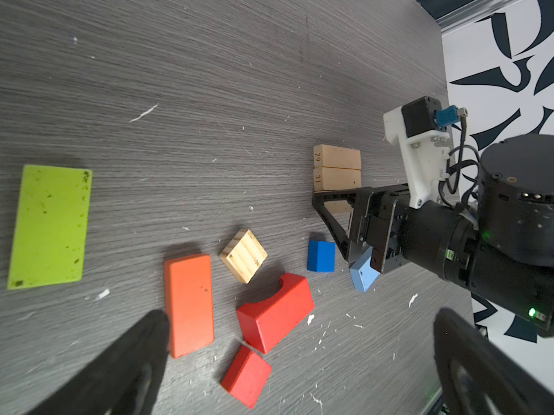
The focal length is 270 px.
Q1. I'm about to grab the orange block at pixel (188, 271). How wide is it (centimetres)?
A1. 3.2 cm

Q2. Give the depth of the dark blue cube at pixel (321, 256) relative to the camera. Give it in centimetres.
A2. 29.0 cm

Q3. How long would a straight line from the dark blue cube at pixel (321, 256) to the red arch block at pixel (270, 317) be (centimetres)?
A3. 8.8 cm

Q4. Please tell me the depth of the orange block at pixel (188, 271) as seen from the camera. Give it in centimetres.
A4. 19.5 cm

